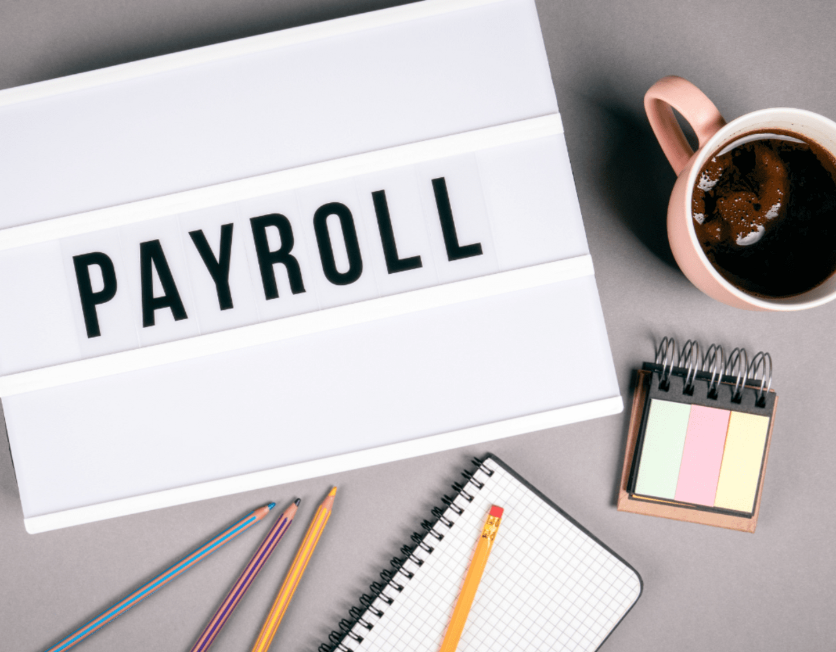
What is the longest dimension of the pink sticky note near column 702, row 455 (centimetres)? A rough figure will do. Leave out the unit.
5
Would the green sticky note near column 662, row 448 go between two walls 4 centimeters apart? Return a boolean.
True
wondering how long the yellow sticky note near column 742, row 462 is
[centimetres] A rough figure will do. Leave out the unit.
5
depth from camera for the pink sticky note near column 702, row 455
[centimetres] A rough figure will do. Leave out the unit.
36
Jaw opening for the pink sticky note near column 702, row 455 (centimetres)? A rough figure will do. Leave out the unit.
2
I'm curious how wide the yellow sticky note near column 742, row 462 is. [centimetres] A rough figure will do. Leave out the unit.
2
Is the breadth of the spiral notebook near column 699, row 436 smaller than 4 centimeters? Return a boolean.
False
